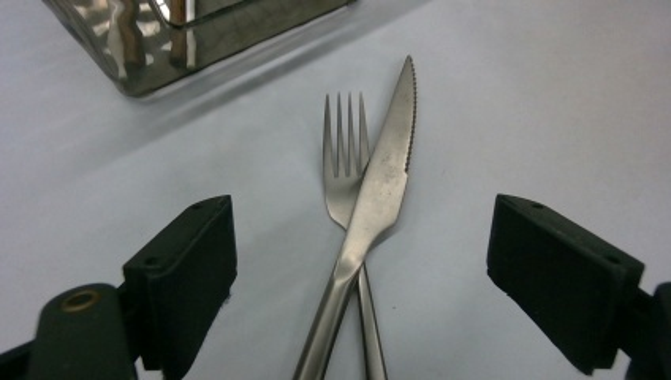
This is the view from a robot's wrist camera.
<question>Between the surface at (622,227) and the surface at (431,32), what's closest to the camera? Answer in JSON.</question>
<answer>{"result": "surface at (622,227)"}</answer>
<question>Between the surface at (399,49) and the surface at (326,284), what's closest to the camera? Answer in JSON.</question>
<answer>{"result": "surface at (326,284)"}</answer>
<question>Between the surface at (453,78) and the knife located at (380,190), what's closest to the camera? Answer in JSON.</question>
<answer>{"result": "knife located at (380,190)"}</answer>
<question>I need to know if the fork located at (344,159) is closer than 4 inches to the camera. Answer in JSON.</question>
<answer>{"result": false}</answer>
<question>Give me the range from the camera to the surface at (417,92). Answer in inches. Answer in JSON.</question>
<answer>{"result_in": 7.2}</answer>
